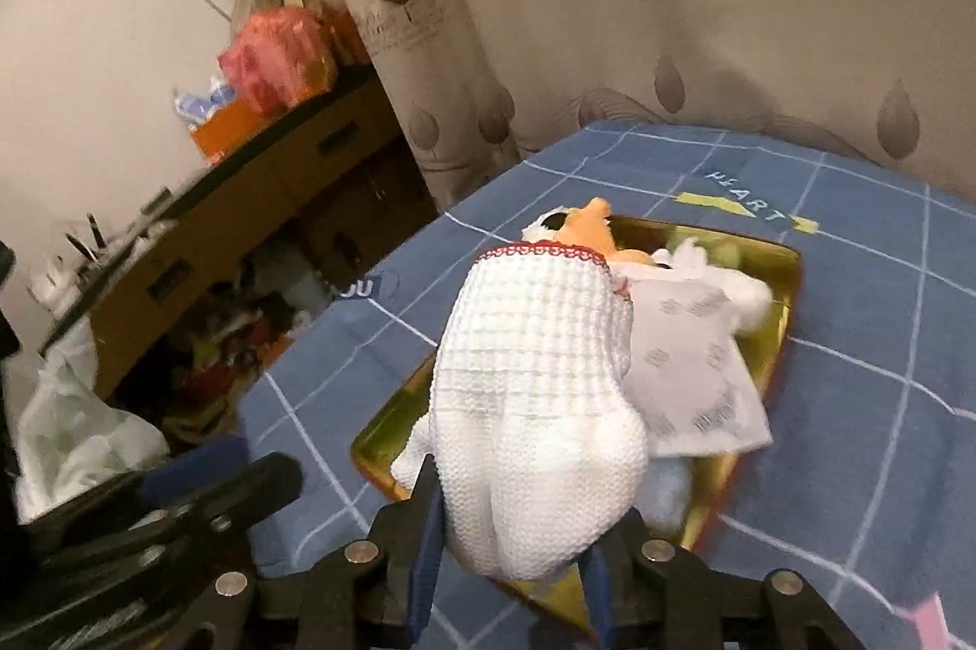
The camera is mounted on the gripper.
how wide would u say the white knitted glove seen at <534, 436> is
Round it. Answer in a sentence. To fit around the white knitted glove seen at <534, 436>, the fingers should spread 5 cm.
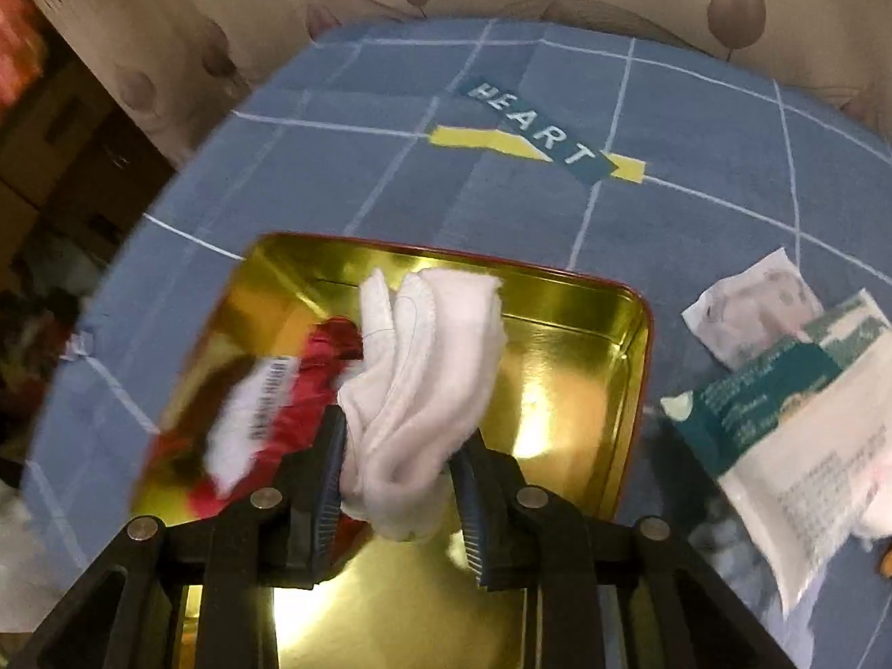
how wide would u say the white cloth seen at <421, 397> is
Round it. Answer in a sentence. To fit around the white cloth seen at <421, 397>, the fingers should spread 4 cm.
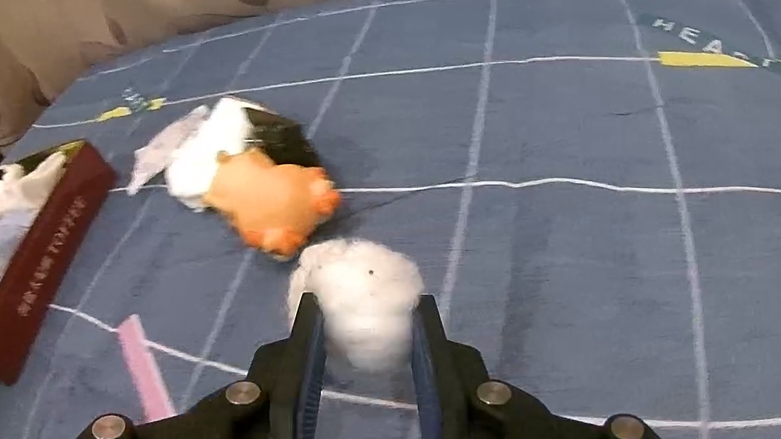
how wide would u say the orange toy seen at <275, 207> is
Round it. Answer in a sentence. To fit around the orange toy seen at <275, 207>, the fingers should spread 5 cm.
